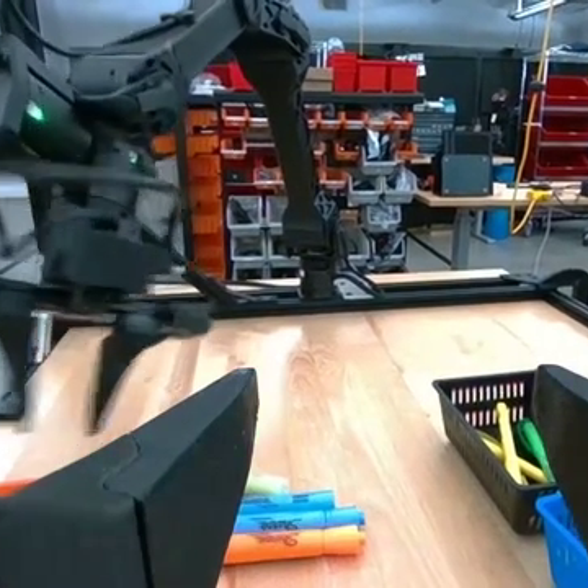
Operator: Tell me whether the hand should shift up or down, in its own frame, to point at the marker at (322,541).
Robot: In the end effector's frame, the vertical direction toward the marker at (322,541) is down.
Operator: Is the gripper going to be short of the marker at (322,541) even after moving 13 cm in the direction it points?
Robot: yes
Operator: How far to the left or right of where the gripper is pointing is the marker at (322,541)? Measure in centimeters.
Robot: Roughly 2.3 cm to the left for the marker at (322,541).
